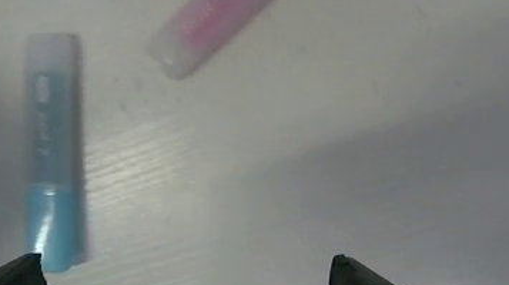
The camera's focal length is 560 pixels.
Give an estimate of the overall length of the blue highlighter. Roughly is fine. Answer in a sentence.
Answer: Judging from the image, the blue highlighter is about 12 cm long.
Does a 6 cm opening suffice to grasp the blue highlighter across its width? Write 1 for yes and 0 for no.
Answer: 1
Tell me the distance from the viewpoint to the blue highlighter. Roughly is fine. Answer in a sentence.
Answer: The distance from the camera to the blue highlighter comes out to 27 cm.
